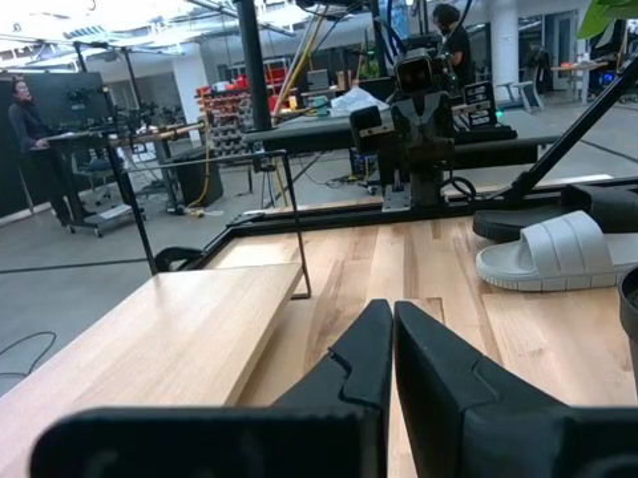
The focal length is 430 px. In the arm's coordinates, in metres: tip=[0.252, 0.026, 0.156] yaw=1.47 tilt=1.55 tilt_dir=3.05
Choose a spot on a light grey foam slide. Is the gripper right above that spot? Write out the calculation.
Light grey foam slide: at (565, 258)
Going straight down, the gripper lands: below the picture
Offset right in the picture ≈ 0.194 m
Offset up in the picture ≈ 0.323 m
Picture right, in the arm's axes = (cos(yaw), sin(yaw)) = (cos(1.47), sin(1.47)) = (0.101, 0.995)
Picture up, in the arm's axes = (-sin(yaw), cos(yaw)) = (-0.995, 0.101)
Move = offset right · picture right + offset up · picture up = 0.194 · (0.101, 0.995) + 0.323 · (-0.995, 0.101) = (-0.302, 0.226) m
Target = tip + move = (0.252, 0.026) + (-0.302, 0.226) = (-0.050, 0.252) m
Length of the move = √((-0.302)² + 0.226²) = 0.377 m
Lined up (within 0.02 m)? 0.377 ≥ 0.02, so no
